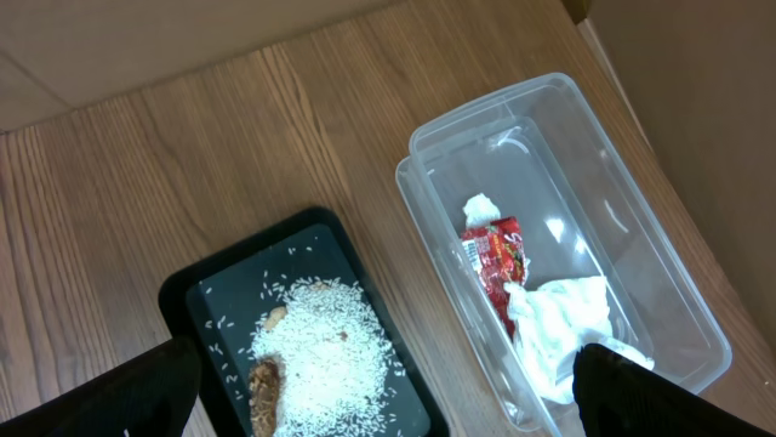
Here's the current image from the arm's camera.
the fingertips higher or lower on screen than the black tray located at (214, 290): Lower.
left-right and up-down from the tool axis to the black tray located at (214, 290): Left by 0.181m, down by 0.170m.
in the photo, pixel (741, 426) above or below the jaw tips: Below.
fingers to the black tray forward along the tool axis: 0.259m.
